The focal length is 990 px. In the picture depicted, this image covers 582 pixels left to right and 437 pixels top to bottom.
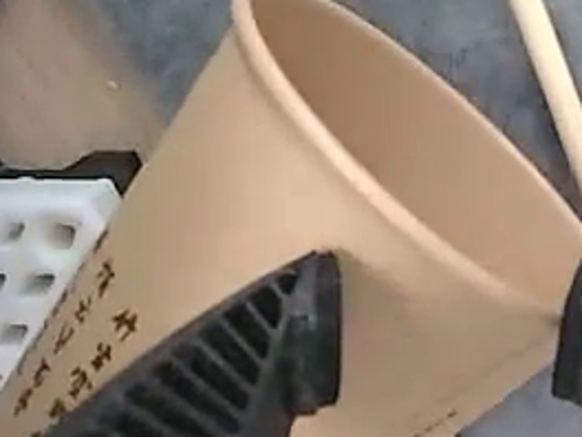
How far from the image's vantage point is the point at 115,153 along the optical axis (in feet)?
0.651

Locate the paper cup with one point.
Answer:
[331,148]

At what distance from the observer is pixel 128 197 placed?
6.48 inches

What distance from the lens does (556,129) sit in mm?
179

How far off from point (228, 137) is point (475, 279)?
4.0 cm

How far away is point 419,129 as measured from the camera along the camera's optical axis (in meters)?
0.182

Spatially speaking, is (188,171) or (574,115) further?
(574,115)

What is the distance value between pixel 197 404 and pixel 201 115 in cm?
5.5

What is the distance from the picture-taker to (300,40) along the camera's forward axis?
0.555ft

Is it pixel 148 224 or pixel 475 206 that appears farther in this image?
pixel 475 206

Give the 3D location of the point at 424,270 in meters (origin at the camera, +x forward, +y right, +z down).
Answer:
(0.134, 0.018, 0.007)

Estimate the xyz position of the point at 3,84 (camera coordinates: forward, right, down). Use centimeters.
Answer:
(20.0, -5.5, -2.6)

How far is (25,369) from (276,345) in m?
0.080

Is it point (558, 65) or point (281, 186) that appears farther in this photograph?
point (558, 65)

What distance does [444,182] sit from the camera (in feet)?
0.606

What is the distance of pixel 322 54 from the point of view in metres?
0.173

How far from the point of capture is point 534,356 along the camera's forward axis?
0.148 meters

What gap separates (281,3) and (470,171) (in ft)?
0.160
